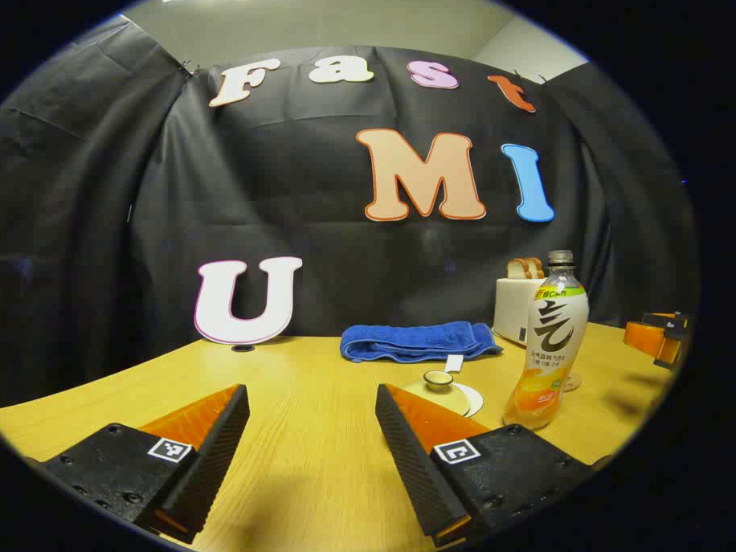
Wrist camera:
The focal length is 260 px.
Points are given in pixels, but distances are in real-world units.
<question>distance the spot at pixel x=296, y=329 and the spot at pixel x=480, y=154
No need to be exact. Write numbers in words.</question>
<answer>Eighty-five centimetres.</answer>
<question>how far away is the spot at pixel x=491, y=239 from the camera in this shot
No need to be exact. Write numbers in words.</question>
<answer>Seventy-one centimetres.</answer>
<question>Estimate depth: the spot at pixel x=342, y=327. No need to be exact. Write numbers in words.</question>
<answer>Seventy-two centimetres.</answer>
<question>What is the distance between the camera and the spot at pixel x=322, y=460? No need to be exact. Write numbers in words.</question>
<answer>Eighteen centimetres.</answer>
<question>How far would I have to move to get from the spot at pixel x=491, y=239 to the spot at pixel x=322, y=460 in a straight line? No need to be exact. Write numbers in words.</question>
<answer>Seventy-four centimetres.</answer>
